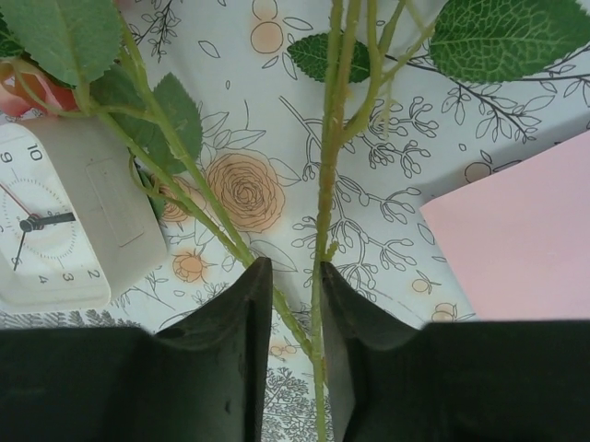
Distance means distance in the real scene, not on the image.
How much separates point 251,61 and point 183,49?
29 mm

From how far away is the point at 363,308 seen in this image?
91 mm

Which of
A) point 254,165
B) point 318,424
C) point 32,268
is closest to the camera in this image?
point 254,165

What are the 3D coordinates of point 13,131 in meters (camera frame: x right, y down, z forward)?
(-0.104, -0.034, 0.134)

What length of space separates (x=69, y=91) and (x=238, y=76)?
65mm

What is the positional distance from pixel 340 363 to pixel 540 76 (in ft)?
0.369

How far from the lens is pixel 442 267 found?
0.154 m

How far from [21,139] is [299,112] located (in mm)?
118

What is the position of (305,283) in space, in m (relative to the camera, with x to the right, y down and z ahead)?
(0.007, 0.030, 0.177)

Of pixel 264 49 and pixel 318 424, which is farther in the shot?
pixel 318 424

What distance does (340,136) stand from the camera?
0.449ft

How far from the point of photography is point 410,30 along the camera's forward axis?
0.122 metres

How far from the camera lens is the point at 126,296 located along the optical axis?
216mm

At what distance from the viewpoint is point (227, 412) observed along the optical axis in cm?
6.4

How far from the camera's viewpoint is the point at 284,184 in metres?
0.158

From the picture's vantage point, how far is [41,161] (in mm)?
153

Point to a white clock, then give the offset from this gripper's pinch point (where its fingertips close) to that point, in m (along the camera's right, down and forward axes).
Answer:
[55,230], offset (-0.111, -0.015, 0.018)

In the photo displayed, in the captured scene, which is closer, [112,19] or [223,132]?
[112,19]
